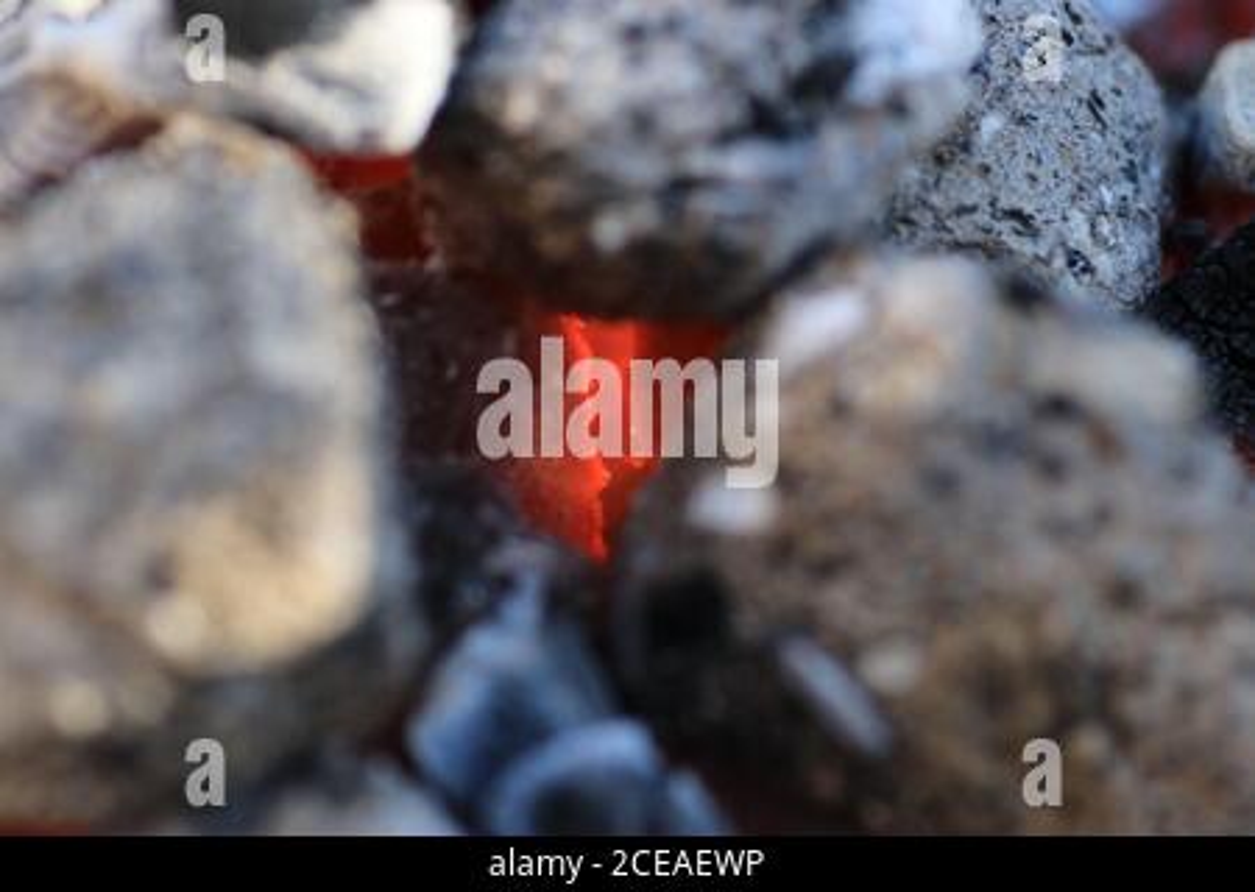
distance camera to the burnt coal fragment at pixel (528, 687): 26.8 cm
